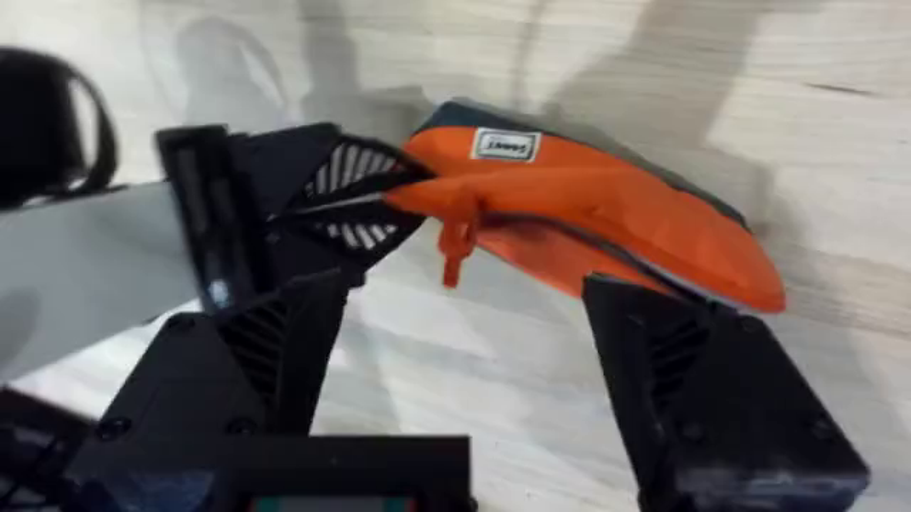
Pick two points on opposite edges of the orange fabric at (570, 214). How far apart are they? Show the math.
True size: about 18.9 cm
Edge pixels: (386, 199), (746, 230)
Apparent size = sqrt((746 - 386)^2 + (230 - 199)^2) = 361 px
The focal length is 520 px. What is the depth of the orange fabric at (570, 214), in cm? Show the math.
Distance from the camera = focal length * true size / apparent size = 520 * 18.9 / 361 = 27.2 cm
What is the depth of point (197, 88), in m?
0.40
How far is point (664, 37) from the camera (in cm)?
29.3
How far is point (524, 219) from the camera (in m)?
0.27
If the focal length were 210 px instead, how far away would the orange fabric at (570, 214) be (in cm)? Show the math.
Distance from the camera = focal length * true size / apparent size = 210 * 18.9 / 361 = 11.0 cm
